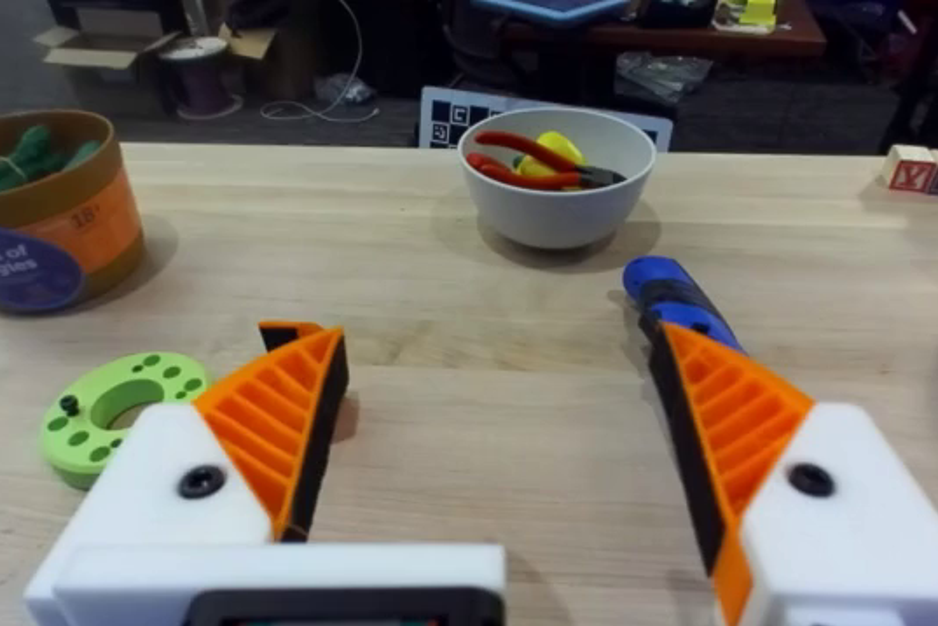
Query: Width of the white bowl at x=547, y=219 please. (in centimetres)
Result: Close to 12.9 cm.
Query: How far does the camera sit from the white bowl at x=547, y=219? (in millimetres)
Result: The depth is 454 mm.
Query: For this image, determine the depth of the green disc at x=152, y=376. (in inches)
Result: It's roughly 14.7 in from the lens.
